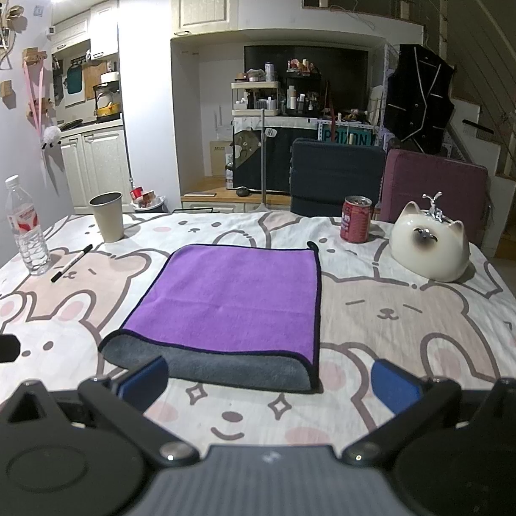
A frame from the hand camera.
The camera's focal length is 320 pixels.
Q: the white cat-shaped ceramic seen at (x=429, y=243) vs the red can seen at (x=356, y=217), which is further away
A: the red can
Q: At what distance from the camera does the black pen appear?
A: 25.3 inches
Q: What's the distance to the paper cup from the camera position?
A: 24.2 inches
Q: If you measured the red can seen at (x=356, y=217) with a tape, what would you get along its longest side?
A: 4.1 inches
